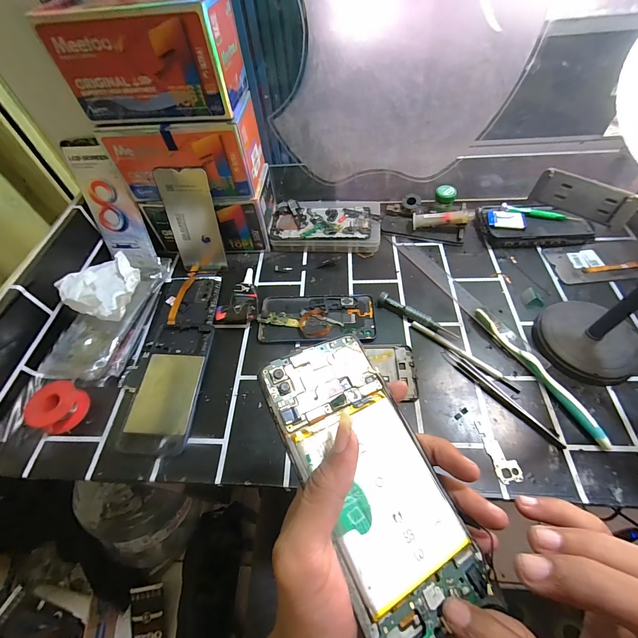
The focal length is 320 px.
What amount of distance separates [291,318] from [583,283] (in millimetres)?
398

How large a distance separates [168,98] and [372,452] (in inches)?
16.22

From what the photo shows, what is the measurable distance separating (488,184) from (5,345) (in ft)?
2.358

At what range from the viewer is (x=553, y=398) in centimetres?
34.7

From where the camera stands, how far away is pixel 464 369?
1.229 feet

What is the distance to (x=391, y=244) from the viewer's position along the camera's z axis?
0.505 metres

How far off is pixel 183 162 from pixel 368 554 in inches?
17.42

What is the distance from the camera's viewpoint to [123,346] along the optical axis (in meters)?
0.404

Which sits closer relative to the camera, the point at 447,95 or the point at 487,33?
the point at 487,33

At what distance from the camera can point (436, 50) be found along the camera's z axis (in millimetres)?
382

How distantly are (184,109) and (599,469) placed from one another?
1.879 feet

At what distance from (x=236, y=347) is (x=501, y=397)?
1.043 ft

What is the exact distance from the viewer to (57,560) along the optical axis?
834 mm

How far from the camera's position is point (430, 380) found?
372mm

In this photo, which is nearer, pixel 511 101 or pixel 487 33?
pixel 487 33

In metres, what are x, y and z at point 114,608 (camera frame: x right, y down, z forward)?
(-0.530, 0.749, 0.825)

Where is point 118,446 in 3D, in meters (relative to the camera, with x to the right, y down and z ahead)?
(-0.218, 0.139, 0.347)

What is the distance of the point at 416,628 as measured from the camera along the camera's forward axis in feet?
0.483

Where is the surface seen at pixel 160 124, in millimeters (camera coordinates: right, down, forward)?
(-186, -228, 373)

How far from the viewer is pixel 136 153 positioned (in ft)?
1.304

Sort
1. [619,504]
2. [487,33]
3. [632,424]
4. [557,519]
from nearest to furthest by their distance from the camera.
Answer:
1. [557,519]
2. [619,504]
3. [632,424]
4. [487,33]

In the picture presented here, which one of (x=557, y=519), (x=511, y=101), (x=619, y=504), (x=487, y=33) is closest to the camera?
(x=557, y=519)

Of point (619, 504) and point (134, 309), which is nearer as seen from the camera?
point (619, 504)
